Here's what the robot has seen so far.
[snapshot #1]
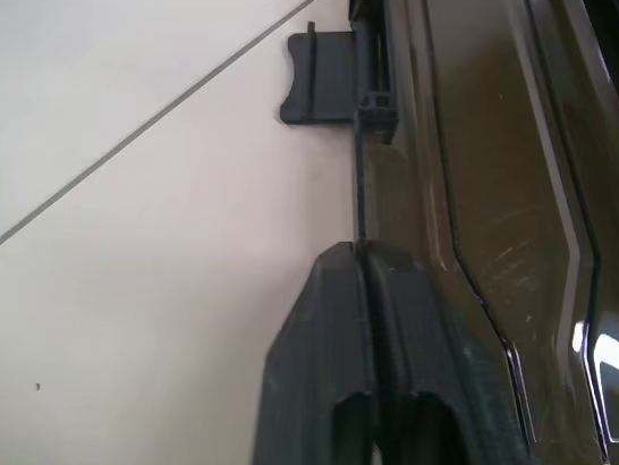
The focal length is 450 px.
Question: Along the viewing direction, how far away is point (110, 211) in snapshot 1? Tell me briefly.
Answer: It's about 10.9 centimeters away.

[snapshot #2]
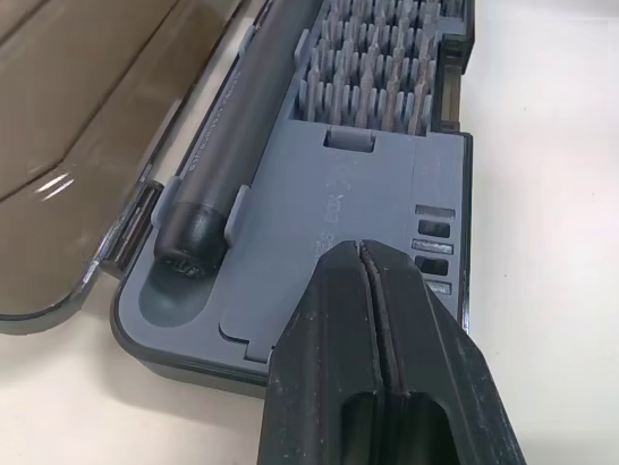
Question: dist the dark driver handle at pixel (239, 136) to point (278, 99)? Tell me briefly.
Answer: Estimated: 2.0 centimeters.

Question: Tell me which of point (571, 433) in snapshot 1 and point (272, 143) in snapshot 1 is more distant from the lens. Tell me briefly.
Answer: That would be point (272, 143) in snapshot 1.

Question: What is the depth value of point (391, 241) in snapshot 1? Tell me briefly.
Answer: Somewhere near 10.3 centimeters.

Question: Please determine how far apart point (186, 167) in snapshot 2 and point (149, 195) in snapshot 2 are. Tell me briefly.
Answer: Looks like 1.5 centimeters.

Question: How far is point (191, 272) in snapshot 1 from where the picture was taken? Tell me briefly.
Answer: Maybe 10.2 centimeters.

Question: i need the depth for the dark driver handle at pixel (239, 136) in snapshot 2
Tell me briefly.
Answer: Depth: 11.2 centimeters.

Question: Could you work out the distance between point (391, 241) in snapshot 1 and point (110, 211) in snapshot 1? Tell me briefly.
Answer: Approximately 6.8 centimeters.

